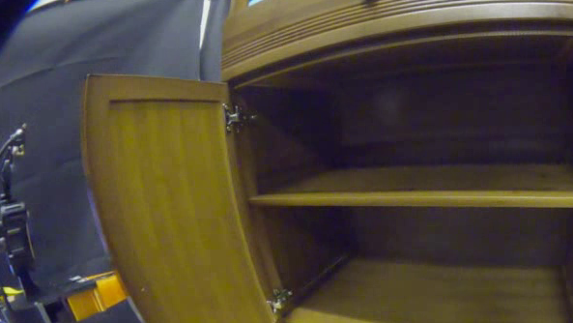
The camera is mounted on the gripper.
<question>Looking at this photo, what's the depth of the point at (210, 45)? I need it in m. Round it.</question>
<answer>It's 1.22 metres away.</answer>
<question>From where the camera sits, does the point at (228, 128) lie nearer than the point at (334, 170)?</question>
<answer>yes</answer>
<question>If you stretched a string from the point at (390, 77) straight to the point at (228, 128), how long would it be? I need it in m. Round it.</question>
<answer>roughly 0.34 metres</answer>
